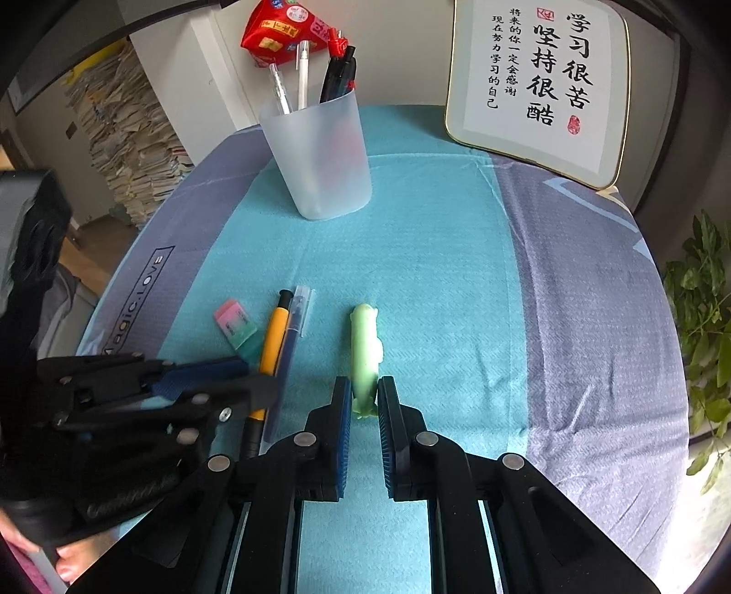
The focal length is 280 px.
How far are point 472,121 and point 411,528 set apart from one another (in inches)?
13.20

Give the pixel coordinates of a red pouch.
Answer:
(278, 32)

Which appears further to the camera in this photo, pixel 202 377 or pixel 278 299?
pixel 278 299

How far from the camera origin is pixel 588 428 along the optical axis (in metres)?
0.10

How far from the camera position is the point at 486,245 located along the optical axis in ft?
0.58

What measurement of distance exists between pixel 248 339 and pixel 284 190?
16.2 centimetres

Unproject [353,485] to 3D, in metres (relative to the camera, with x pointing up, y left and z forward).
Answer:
(-0.083, 0.005, 0.118)

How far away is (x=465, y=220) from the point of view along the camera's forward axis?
19.2 centimetres

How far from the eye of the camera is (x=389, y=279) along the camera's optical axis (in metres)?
0.18

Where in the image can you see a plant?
(704, 292)

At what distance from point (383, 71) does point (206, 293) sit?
0.57 m

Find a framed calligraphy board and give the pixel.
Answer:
(539, 87)

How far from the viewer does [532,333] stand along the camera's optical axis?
140mm

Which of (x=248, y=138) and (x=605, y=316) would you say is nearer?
(x=605, y=316)

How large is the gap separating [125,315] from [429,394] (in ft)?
0.93

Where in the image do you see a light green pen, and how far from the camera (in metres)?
(364, 347), 0.139 metres

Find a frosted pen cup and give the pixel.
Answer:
(319, 155)

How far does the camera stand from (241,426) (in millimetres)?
141

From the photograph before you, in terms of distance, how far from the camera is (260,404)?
12.8 cm

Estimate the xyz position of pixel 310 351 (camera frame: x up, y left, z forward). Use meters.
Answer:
(-0.023, 0.030, 0.159)

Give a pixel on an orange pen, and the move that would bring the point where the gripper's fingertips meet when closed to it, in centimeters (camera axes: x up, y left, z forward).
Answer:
(271, 338), offset (2.1, 5.4, 2.8)

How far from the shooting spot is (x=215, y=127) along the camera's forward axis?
553 millimetres
